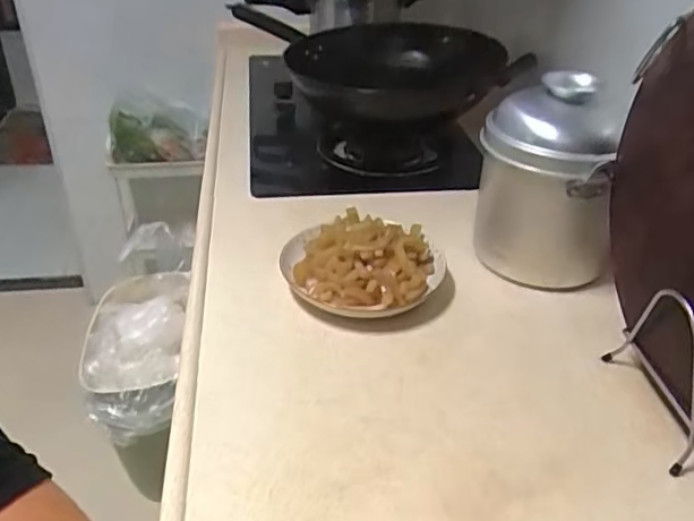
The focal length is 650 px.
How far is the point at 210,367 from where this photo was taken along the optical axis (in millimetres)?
716

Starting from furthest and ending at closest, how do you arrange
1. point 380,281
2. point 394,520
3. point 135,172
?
1. point 135,172
2. point 380,281
3. point 394,520

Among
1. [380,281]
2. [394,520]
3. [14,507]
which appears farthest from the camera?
[380,281]

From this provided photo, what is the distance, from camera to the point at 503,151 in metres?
0.78

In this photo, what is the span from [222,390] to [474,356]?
28.1cm

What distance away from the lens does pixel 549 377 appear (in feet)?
2.29

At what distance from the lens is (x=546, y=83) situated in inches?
32.27

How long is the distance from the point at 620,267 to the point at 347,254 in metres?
0.32

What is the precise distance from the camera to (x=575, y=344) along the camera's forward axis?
746 millimetres

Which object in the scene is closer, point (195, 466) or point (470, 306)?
point (195, 466)

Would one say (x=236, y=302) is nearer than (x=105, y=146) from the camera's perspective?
Yes

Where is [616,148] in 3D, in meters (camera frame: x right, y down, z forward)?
(0.310, -0.128, 0.734)

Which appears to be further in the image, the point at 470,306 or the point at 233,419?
the point at 470,306

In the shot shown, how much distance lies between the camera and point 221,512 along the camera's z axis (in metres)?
0.54

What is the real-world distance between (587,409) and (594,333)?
13.2cm

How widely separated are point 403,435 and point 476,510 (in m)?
0.11

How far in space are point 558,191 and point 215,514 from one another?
509 millimetres

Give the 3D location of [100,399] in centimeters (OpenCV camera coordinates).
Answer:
(-32.0, 18.0, 84.8)

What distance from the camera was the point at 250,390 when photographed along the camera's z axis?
679 millimetres

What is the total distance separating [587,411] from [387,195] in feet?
1.83

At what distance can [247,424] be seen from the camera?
0.64 metres

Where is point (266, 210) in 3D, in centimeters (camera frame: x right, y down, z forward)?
(-13.4, -8.4, 108.1)

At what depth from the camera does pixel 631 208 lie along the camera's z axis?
0.69 metres
